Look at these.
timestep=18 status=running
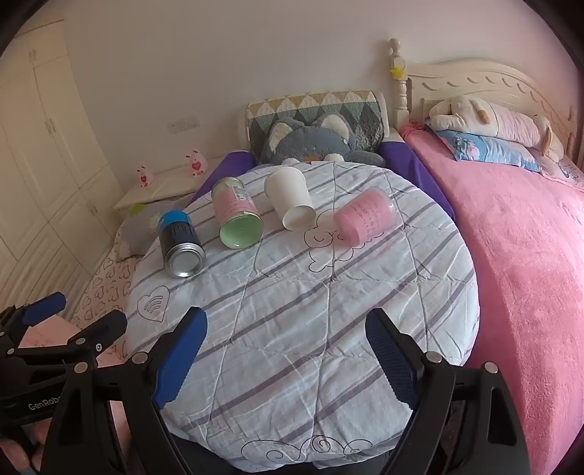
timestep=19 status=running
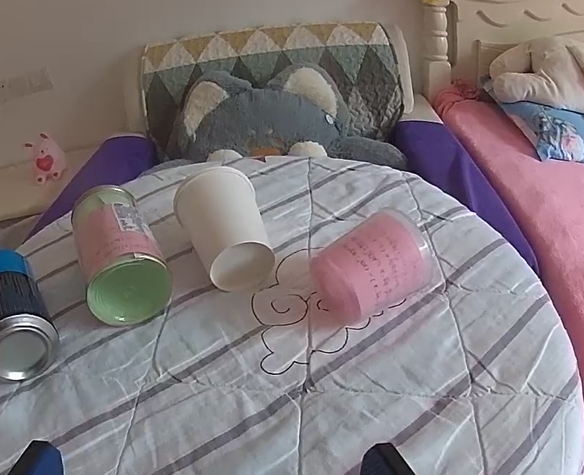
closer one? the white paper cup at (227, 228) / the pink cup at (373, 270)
The nearer one is the pink cup.
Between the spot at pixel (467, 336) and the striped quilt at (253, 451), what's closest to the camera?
It looks like the striped quilt at (253, 451) is nearer.
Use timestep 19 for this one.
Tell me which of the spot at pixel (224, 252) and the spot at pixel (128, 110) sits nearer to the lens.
I'd say the spot at pixel (224, 252).
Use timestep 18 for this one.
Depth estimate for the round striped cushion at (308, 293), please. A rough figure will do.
11 inches, roughly.
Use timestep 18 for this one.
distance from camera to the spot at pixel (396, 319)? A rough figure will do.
I'd estimate 9 inches.
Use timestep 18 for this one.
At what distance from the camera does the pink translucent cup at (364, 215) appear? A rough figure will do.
I'd say 11 inches.
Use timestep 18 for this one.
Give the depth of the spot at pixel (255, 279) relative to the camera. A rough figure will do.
Estimated at 12 inches.
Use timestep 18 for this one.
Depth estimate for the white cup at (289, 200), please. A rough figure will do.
Maybe 13 inches.
